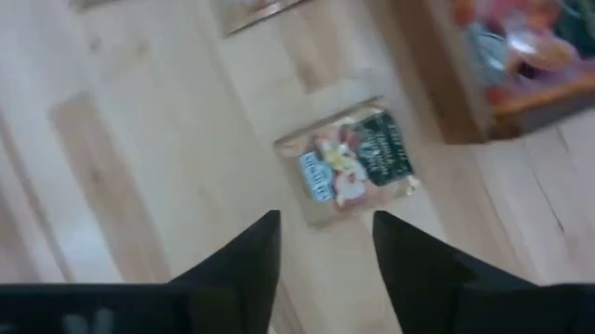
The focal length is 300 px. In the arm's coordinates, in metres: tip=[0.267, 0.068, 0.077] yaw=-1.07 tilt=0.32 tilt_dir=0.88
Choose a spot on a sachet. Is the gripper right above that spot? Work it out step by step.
Sachet: pixel (353, 162)
Spot straight below the gripper: (331, 190)
Error right in the picture ≈ 0.014 m
Error up in the picture ≈ 0.019 m
Picture right, in the arm's axes = (cos(yaw), sin(yaw)) = (cos(-1.07), sin(-1.07)) = (0.480, -0.877)
Picture up, in the arm's axes = (-sin(yaw), cos(yaw)) = (0.877, 0.480)
Move = error right · picture right + error up · picture up = 0.014 · (0.480, -0.877) + 0.019 · (0.877, 0.480) = (0.023, -0.003) m
Target = tip + move = (0.267, 0.068) + (0.023, -0.003) = (0.290, 0.065) m
Length of the move = √(0.023² + (-0.003)²) = 0.023 m
Lined up (within 0.02 m)? 0.023 ≥ 0.02, so no
